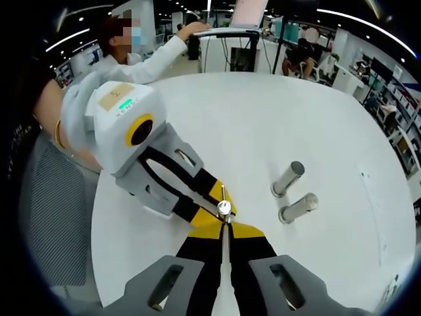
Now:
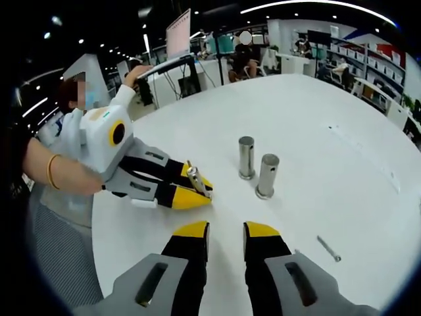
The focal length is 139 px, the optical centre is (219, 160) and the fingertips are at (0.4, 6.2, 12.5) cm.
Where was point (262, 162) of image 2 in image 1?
[303, 198]
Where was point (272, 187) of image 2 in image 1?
[295, 218]
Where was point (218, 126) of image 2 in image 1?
[265, 121]
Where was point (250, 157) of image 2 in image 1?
[291, 182]
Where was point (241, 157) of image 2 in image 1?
[283, 177]
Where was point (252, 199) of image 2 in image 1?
[273, 218]
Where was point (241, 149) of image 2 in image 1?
[288, 172]
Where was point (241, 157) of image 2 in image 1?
[283, 176]
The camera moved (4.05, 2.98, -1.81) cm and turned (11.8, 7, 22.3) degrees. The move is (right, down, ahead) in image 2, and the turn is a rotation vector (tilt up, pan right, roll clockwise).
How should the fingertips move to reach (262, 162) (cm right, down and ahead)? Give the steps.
Same point in image 1: (303, 198)
Lens distortion: too large to triangulate
Depth ≈ 14.3 cm
Right of the camera ≈ 4.6 cm
Down from the camera ≈ 0.2 cm
Offset = (right, down, depth) − fingertips = (4.6, 0.2, 14.3) − (0.4, 6.2, 12.5) = (4.2, -6.0, 1.8) cm
Between the fingers? no
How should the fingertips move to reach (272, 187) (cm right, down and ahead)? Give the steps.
Same point in image 1: (295, 218)
Lens distortion: too large to triangulate
Depth ≈ 16.2 cm
Right of the camera ≈ 6.5 cm
Down from the camera ≈ 3.4 cm
Offset = (right, down, depth) − fingertips = (6.5, 3.4, 16.2) − (0.4, 6.2, 12.5) = (6.1, -2.8, 3.7) cm
Between the fingers? no
